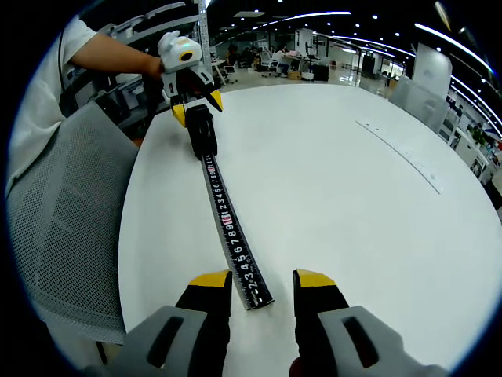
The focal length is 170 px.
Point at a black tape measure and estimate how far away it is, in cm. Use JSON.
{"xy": [256, 294], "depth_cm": 12.7}
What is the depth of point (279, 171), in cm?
25.2
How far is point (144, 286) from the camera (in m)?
0.139
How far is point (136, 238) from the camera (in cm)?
18.2
